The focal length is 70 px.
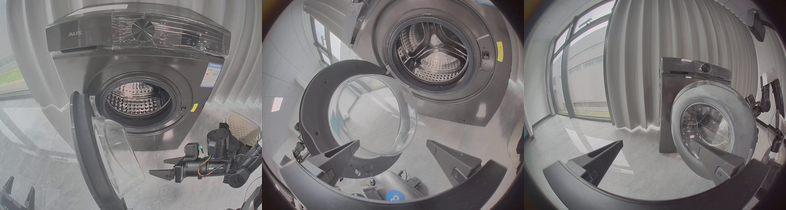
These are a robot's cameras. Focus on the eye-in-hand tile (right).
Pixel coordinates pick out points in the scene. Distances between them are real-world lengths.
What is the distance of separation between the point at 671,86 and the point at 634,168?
2.415 ft

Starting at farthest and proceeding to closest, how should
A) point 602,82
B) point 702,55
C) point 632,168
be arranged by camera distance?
point 602,82
point 702,55
point 632,168

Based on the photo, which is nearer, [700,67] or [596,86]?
[700,67]

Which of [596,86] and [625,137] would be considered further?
[596,86]

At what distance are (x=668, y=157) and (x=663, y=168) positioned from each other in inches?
5.15

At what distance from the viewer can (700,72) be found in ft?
1.247

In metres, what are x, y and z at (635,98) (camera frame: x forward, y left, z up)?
(0.891, 0.249, 0.083)

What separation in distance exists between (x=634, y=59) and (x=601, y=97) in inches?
36.33

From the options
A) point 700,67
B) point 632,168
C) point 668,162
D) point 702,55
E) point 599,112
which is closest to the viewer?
point 700,67

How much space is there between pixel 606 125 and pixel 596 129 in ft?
0.635

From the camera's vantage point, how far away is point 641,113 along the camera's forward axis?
36.80 inches

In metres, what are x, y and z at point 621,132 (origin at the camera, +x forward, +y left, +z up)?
(0.930, 0.479, -0.411)

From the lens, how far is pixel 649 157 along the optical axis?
1.962 feet

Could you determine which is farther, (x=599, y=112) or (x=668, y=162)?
(x=599, y=112)

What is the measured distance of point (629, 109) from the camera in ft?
2.902

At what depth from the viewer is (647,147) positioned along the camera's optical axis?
0.709m

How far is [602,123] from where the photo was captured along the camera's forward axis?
3.682 feet

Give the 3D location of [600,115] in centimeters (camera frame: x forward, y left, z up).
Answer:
(126.4, 115.1, -22.7)

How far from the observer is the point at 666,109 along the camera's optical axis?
483 millimetres

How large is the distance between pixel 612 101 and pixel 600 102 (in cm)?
59.1

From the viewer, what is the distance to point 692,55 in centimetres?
71.0

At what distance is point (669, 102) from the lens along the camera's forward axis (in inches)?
18.32

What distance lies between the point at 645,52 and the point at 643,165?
3.749ft
